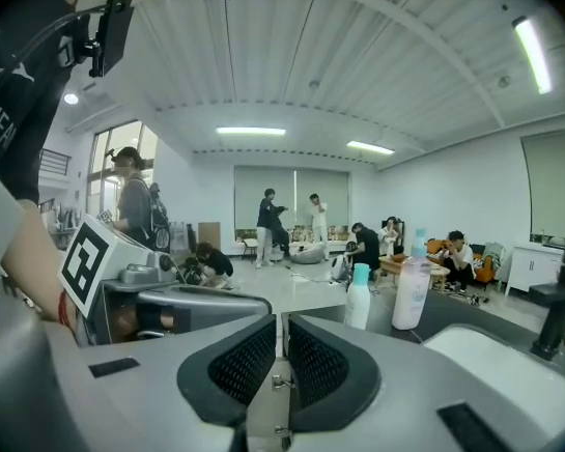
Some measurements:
Prompt: Depth of the bottles @ (x=410, y=282) from the viewer? Reply in plain English.
Response: Estimated at 0.22 m.

Prompt: Find the distance between the spot at (x=274, y=143) and the camera. Reply in plain English.
Response: The camera is 3.60 m from the spot at (x=274, y=143).

Prompt: I wonder if the spot at (x=185, y=200) is further away from the camera than the spot at (x=394, y=282). (Y/N)
Response: Y.

Prompt: how far between the spot at (x=394, y=282) and the bottles @ (x=410, y=282)
Reply in plain English.
Response: Around 2.63 m, point to point.

Prompt: Camera distance of the spot at (x=300, y=357)? Reply in plain English.
Response: Roughly 0.08 m.

